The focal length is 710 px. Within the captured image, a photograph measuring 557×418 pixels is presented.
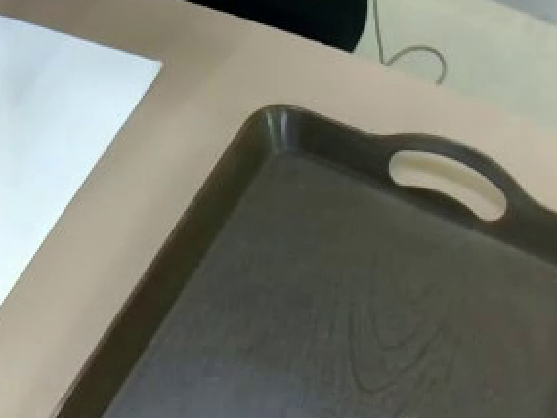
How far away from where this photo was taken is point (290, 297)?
44.8 centimetres

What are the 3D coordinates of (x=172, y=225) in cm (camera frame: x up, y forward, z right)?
(-1.1, 48.2, -7.2)

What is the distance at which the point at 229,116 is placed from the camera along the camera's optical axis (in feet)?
1.73

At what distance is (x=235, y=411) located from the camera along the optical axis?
0.41m

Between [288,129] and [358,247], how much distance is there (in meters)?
0.10

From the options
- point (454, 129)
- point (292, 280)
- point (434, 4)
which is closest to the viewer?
point (292, 280)

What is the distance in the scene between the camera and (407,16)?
1.81 metres

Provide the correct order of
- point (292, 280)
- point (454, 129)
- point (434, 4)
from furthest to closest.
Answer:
point (434, 4), point (454, 129), point (292, 280)

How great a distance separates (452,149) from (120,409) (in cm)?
27.3

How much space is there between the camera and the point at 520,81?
1.69m

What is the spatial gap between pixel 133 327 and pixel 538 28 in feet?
5.44

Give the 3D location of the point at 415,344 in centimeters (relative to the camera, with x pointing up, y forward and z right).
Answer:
(-8.3, 42.7, 8.6)

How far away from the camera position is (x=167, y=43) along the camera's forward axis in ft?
1.87

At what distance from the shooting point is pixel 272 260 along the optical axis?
46.2cm

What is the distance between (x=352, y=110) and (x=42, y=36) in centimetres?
28.2

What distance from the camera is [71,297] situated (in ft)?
1.52

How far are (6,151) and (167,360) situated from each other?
0.735 feet

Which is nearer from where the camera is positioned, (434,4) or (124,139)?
(124,139)

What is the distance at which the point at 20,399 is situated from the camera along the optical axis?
42.9cm

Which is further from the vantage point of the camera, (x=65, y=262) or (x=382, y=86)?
(x=382, y=86)

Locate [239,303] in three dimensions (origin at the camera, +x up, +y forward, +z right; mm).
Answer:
(-60, 448, -24)

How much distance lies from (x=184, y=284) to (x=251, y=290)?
4.4 centimetres

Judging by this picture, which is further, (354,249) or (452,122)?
(452,122)
